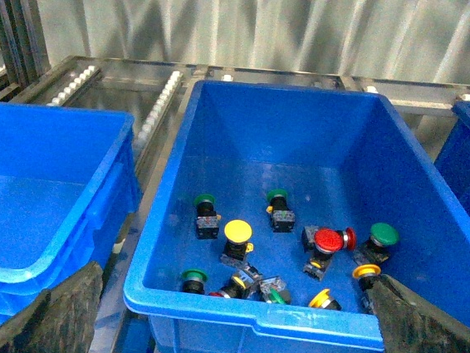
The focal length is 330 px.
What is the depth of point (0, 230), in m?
0.566
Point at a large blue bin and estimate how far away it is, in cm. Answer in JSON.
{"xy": [39, 186], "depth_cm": 64.9}
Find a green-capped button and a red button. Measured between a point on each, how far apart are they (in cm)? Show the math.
Green-capped button: at (384, 232), depth: about 47.6 cm
Red button: at (329, 240), depth: about 49.3 cm
Gap across the image: about 7.5 cm
Depth gap = 49.3 - 47.6 = 1.7 cm
Total distance = sqrt(gap across the image^2 + depth gap^2) = sqrt(7.5^2 + 1.7^2) = 7.7 cm
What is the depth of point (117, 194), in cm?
47.4
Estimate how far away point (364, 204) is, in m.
0.613
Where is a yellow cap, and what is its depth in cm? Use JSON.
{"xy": [238, 230], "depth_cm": 49.7}
